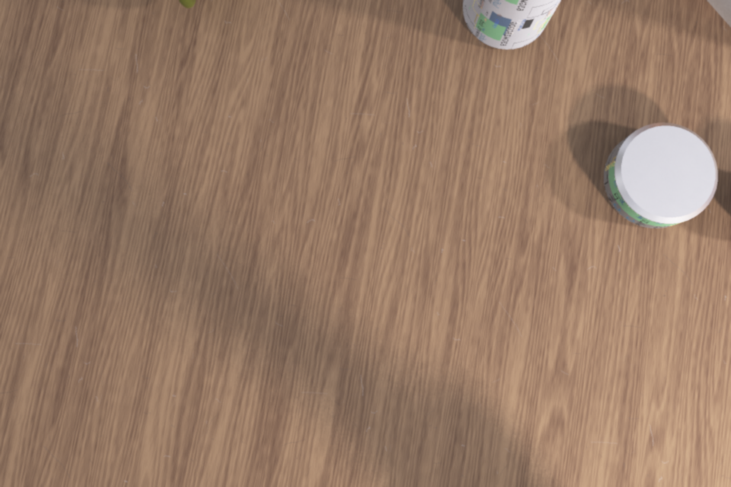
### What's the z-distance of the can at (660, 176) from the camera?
Around 0.573 m

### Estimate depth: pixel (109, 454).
Around 0.577 m

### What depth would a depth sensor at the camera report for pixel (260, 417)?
Around 0.581 m

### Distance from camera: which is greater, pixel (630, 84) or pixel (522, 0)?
Pixel (630, 84)

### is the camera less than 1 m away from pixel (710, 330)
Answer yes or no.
Yes

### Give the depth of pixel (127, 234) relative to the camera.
Around 0.601 m

